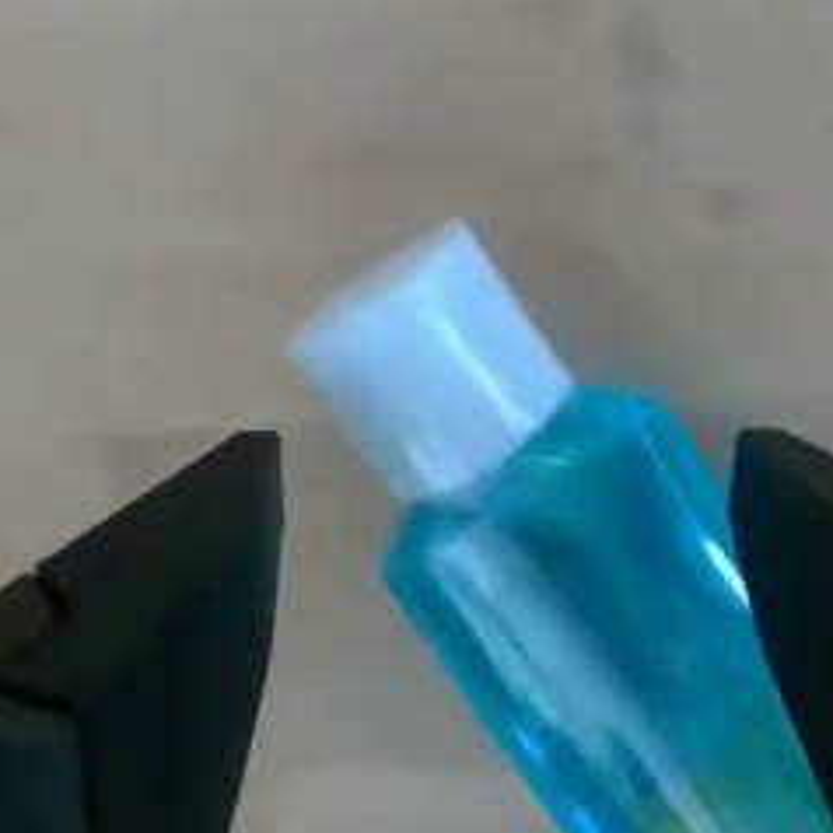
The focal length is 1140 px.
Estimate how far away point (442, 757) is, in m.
0.144
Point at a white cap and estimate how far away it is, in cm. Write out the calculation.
Location: (425, 358)
Opposite edges: (368, 276), (502, 460)
Span in pixels = √((502 − 368)² + (460 − 276)²) = 228 px
True span ≈ 2.5 cm
Distance = focal length × true span ÷ span in pixels = 1140 × 2.5 ÷ 228 = 12.5 cm
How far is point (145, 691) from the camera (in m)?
0.068
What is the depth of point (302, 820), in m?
0.149
